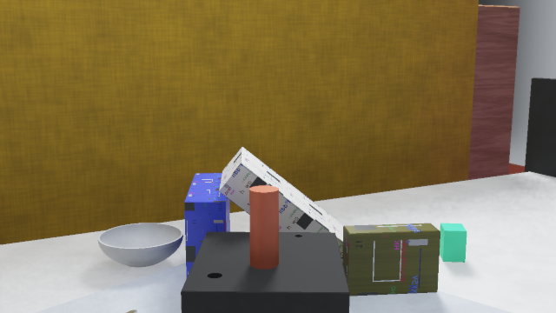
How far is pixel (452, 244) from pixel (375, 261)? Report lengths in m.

0.14

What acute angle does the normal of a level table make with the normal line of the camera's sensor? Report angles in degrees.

79

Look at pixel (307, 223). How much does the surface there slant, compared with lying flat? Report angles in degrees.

90

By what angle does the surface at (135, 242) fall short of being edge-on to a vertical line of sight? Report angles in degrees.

47

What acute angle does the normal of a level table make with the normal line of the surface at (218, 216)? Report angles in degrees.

90

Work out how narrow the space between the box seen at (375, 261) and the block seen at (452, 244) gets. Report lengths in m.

0.07

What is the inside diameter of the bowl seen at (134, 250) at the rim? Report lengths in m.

0.08

